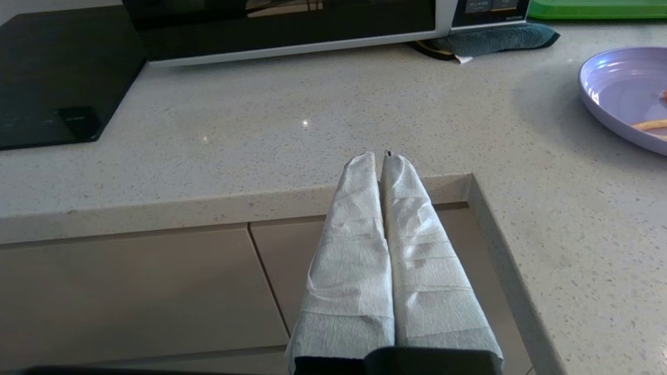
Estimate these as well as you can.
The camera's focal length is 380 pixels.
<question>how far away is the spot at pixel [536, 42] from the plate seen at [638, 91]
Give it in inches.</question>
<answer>around 5.2 inches</answer>
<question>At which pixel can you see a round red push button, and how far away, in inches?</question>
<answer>not found</answer>
